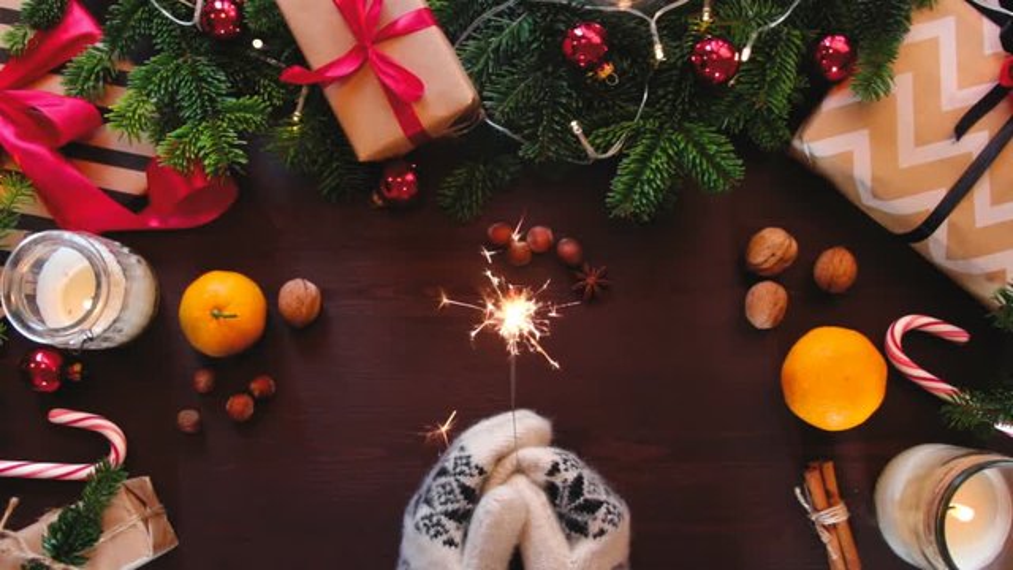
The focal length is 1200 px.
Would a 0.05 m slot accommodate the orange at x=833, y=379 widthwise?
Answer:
No.
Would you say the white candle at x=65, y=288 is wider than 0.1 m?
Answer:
No.
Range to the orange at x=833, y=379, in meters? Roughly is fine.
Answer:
From the lens, the orange at x=833, y=379 is about 0.83 m away.
